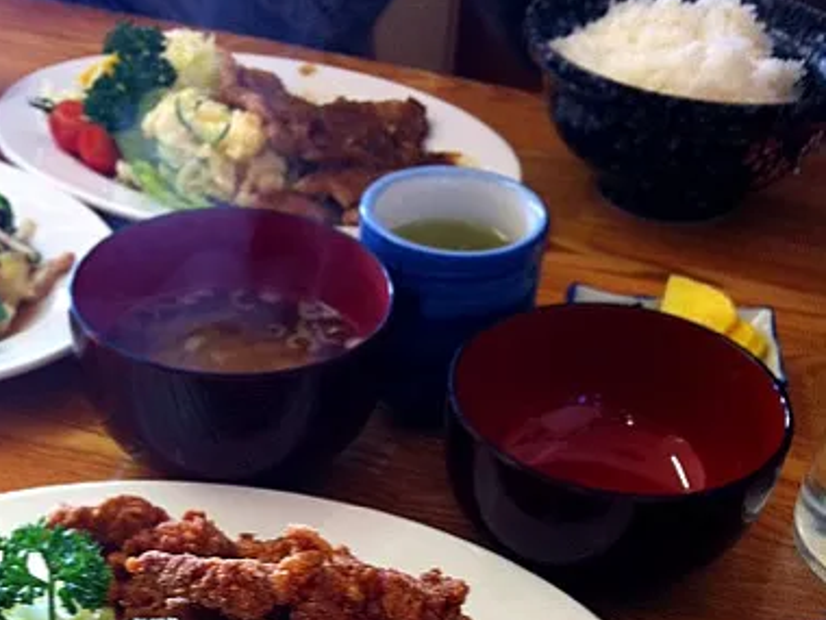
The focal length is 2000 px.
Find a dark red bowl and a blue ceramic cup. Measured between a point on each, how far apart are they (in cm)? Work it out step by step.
Dark red bowl: pixel (640, 390), depth ≈ 72.8 cm
Blue ceramic cup: pixel (448, 275), depth ≈ 72.1 cm
Difference in the image plane ≈ 8.1 cm
Depth difference = 72.8 − 72.1 = 0.7 cm
Straight-line distance = √(difference in the image plane² + depth difference²) = √(8.1² + 0.7²) = 8.1 cm
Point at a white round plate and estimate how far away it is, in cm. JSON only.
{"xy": [296, 77], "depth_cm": 99.7}
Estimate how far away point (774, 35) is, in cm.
91.9
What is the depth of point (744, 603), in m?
0.687
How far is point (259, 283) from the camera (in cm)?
75.3
